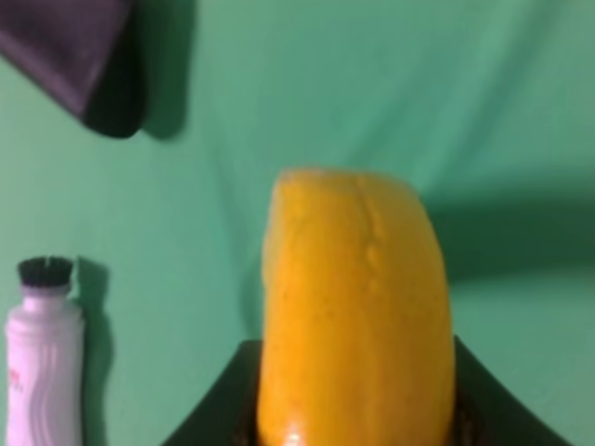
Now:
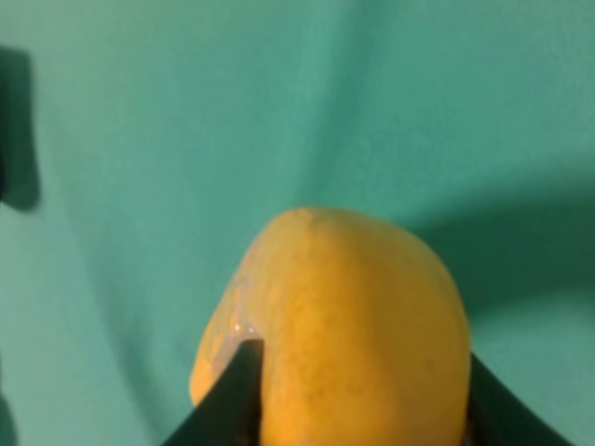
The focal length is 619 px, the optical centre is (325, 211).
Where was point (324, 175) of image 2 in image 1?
[478, 137]
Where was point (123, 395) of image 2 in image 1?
[234, 322]
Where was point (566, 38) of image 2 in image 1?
out of view
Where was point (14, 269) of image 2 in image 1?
[146, 189]
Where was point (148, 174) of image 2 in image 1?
[294, 115]
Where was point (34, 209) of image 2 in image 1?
[175, 135]
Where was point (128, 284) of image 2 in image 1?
[257, 218]
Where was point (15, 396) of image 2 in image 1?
[126, 308]
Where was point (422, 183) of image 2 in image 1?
[584, 157]
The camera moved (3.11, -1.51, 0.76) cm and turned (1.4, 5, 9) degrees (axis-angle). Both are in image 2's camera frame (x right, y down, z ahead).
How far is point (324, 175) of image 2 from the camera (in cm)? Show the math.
Same point in image 1: (478, 137)
Lens distortion: small
Corrected for the turn = (478, 137) rotated by (-1.4, -5, -9) degrees = (410, 135)
Shift in x = 410 - 324 = 86 px
Pixels from centre = 410 - 325 = 85 px
Depth = (focal length * move right - pixels from centre * move ahead) / shift = (619 * 3.11 - 85 * 0.76) / 86 = (1925.09 - 64.6) / 86 = 1860.49 / 86 = 21.6 cm
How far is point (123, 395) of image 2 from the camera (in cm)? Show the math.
Same point in image 1: (234, 322)
Lens distortion: small
Corrected for the turn = (234, 322) rotated by (-1.4, -5, -9) degrees = (198, 357)
Shift in x = 198 - 123 = 75 px
Pixels from centre = 198 - 325 = -127 px
Depth = (focal length * move right - pixels from centre * move ahead) / shift = (619 * 3.11 - (-127) * 0.76) / 75 = (1925.09 - (-96.52)) / 75 = 2021.61 / 75 = 27.0 cm
